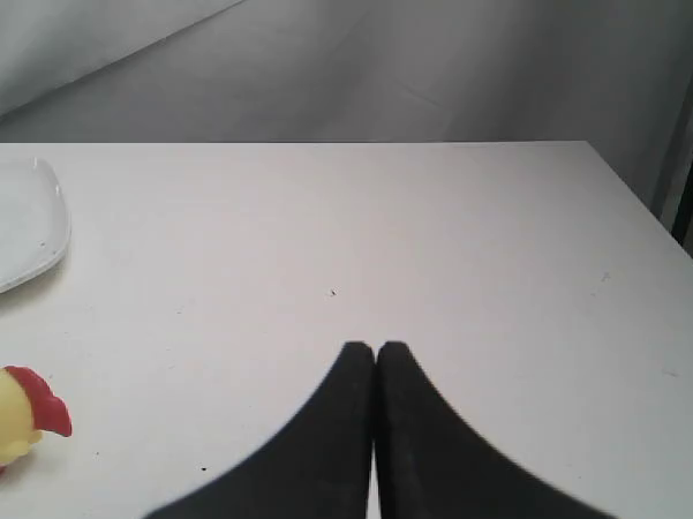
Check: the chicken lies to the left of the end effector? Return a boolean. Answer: True
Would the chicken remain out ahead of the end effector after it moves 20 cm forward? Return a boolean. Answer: False
